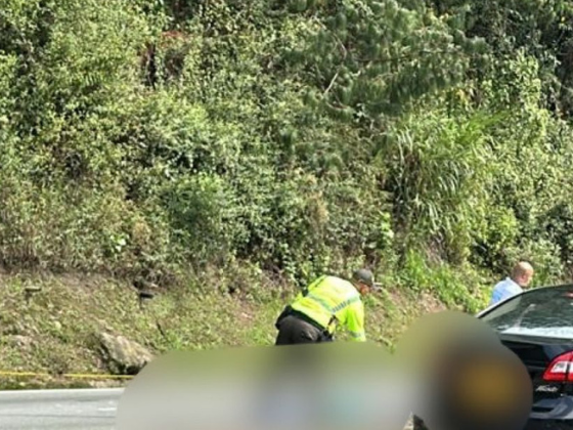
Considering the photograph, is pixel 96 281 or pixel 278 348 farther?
pixel 96 281

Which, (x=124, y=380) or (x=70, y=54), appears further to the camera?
(x=70, y=54)

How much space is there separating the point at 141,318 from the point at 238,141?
11.4 ft

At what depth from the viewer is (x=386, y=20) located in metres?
18.0

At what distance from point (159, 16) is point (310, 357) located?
52.7 ft

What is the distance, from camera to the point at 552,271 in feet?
69.5

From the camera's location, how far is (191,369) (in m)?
3.00

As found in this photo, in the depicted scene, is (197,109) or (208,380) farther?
(197,109)

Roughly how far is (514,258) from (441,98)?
127 inches

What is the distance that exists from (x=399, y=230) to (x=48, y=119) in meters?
6.46

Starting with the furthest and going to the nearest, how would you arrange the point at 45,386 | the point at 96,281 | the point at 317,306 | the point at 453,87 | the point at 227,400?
the point at 453,87 → the point at 96,281 → the point at 45,386 → the point at 317,306 → the point at 227,400

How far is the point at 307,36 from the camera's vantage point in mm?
18675

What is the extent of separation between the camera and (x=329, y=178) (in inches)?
715

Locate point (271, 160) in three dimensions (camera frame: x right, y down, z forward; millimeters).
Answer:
(-234, -857, 17484)

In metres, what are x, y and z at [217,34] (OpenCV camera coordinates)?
(-1.21, -3.15, 19.45)

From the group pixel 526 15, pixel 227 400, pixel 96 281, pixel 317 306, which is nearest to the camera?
pixel 227 400

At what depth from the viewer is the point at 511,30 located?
24282 mm

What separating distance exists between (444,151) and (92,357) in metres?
8.16

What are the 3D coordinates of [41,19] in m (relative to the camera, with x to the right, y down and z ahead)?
(-3.65, -2.90, 16.44)

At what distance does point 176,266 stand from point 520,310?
28.1 feet

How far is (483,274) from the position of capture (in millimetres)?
20470

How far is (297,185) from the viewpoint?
17.6m

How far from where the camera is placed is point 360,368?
3.11 meters
